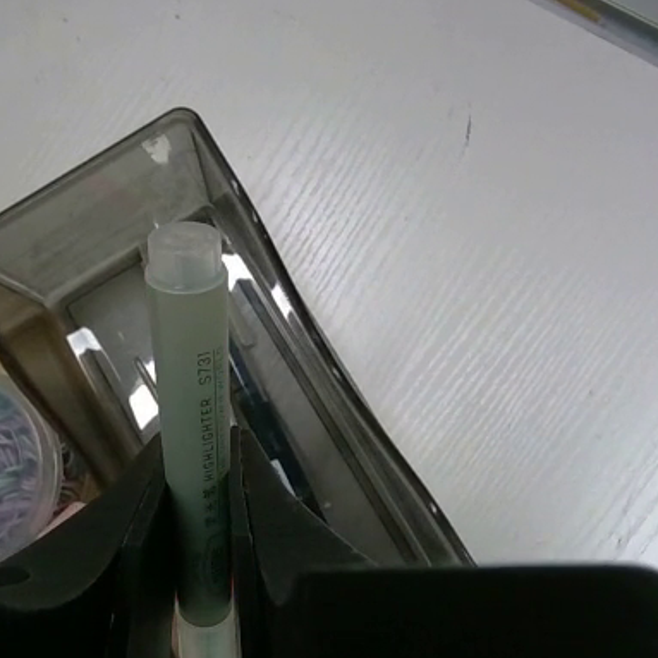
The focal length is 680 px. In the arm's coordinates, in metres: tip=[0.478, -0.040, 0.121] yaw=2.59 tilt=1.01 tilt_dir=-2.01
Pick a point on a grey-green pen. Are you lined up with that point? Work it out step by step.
Grey-green pen: pixel (186, 272)
Going straight down, the gripper lands at: (266, 445)
Gap right in the picture ≈ 0.011 m, ignoring height (the point only appears left of the landing spot because of the viewpoint)
Gap up in the picture ≈ 0.023 m
Picture right, in the arm's axes = (cos(yaw), sin(yaw)) = (cos(2.59), sin(2.59)) = (-0.852, 0.524)
Picture up, in the arm's axes = (-sin(yaw), cos(yaw)) = (-0.524, -0.852)
Move = gap right × picture right + gap up × picture up = 0.011 × (-0.852, 0.524) + 0.023 × (-0.524, -0.852) = (-0.021, -0.014) m
New position = tip + move = (0.478, -0.040) + (-0.021, -0.014) = (0.457, -0.054) m
Distance to move = √((-0.021)² + (-0.014)²) = 0.025 m
Lined up (within 0.02 m)? 0.025 ≥ 0.02, so no
